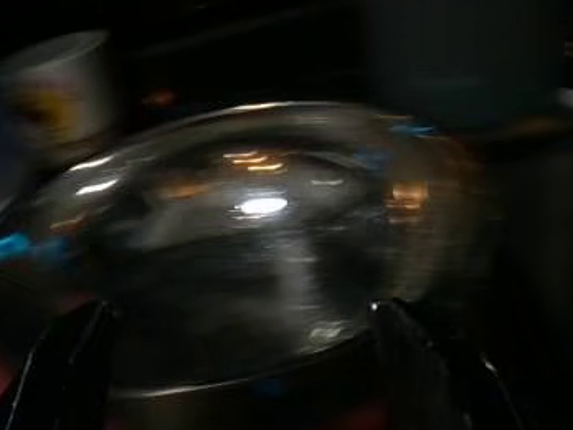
Tell me which of the steel bowl @ (243,247) and the spot at pixel (91,143) is more distant from the lens. Answer in a sentence. That's the spot at pixel (91,143).
Please tell me the depth of the spot at pixel (161,253) as seen from the camera. In centimeters, please. Tell me briefly. Looks like 22.8 centimetres.
Give me the range from the camera to the spot at pixel (336,179). In centimeters, please. Tell me briefly. About 23.8 centimetres from the camera.
In the actual world, the spot at pixel (336,179) is how far from the steel bowl @ (243,247) (centimeters)? Tell me briefly. Somewhere around 4.1 centimetres.
Along the viewing direction, how far away is the spot at pixel (403,399) (centimeters)? Tell me briefly. About 9.6 centimetres from the camera.
